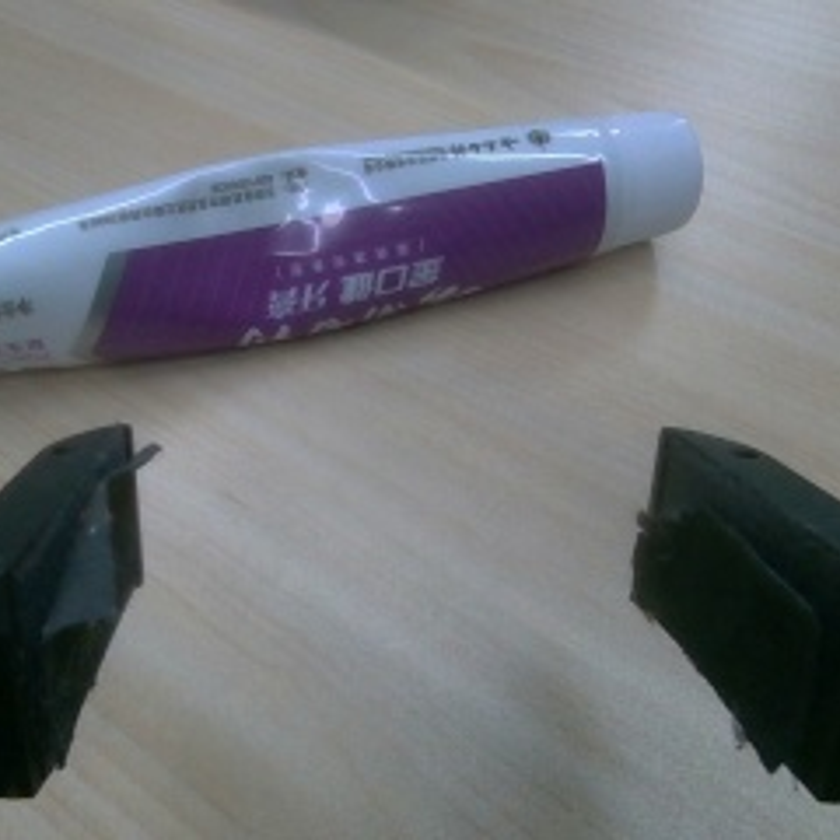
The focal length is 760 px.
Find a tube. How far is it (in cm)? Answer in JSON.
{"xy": [229, 243], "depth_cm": 15.0}
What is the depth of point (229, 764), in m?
0.12
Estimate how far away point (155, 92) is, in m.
0.22
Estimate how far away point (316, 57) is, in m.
0.23
